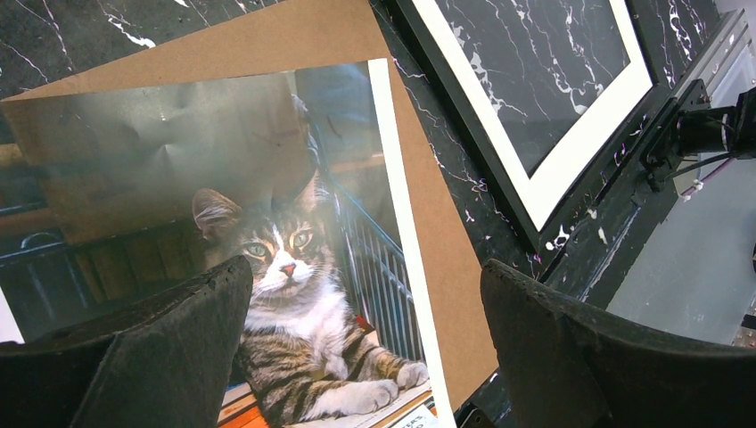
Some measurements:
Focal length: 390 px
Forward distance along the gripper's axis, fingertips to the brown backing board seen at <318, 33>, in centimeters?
21.9
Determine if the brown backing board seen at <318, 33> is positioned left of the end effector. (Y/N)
Y
